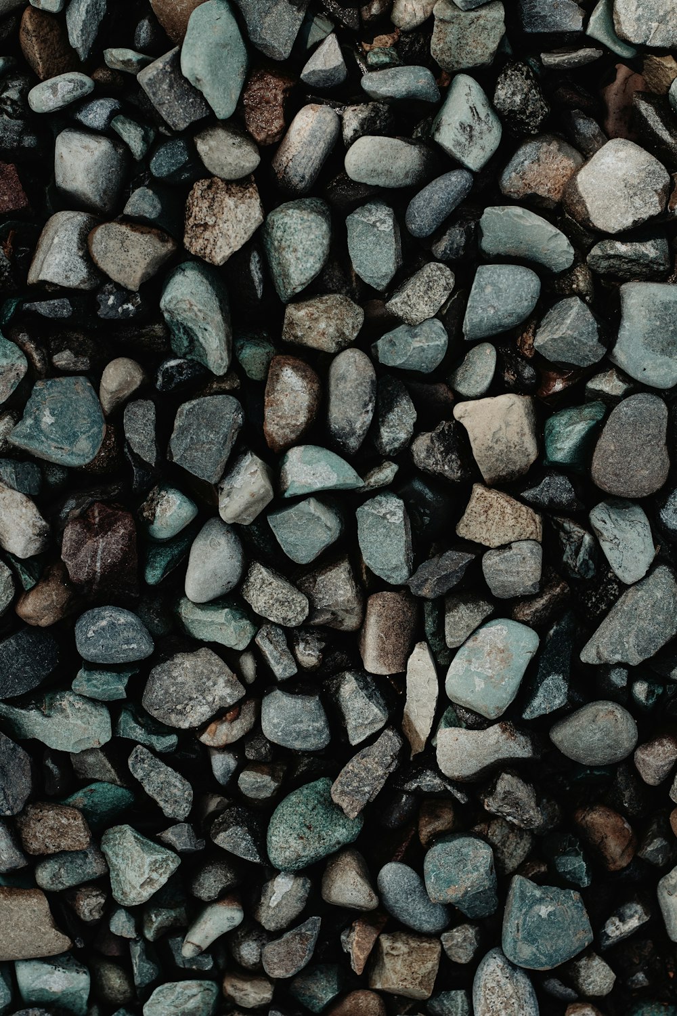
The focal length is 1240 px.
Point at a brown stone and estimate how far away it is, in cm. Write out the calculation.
Pixel: (290, 401)
Edge pixels: (281, 450), (296, 357)
Apparent size = sqrt((296 - 281)**2 + (450 - 357)**2) = 94 px
Real size ~ 3.5 cm
Depth = focal length * real size / apparent size = 1240 * 3.5 / 94 = 46.2 cm
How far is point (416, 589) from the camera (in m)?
0.47
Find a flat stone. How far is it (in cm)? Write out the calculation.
Pixel: (617, 188)
Edge pixels: (566, 209), (665, 168)
Apparent size = sqrt((665 - 566)**2 + (209 - 168)**2) = 107 px
Real size ~ 3.8 cm
Depth = focal length * real size / apparent size = 1240 * 3.8 / 107 = 44.0 cm
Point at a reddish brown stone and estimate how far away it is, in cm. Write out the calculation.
Pixel: (101, 552)
Edge pixels: (95, 502), (110, 597)
Apparent size = sqrt((110 - 95)**2 + (597 - 502)**2) = 96 px
Real size ~ 3.5 cm
Depth = focal length * real size / apparent size = 1240 * 3.5 / 96 = 45.2 cm
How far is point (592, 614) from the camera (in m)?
0.46
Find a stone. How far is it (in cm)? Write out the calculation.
Pixel: (632, 448)
Edge pixels: (620, 497), (648, 392)
Apparent size = sqrt((648 - 620)**2 + (497 - 392)**2) = 109 px
Real size ~ 3.9 cm
Depth = focal length * real size / apparent size = 1240 * 3.9 / 109 = 44.4 cm
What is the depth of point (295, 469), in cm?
45.5
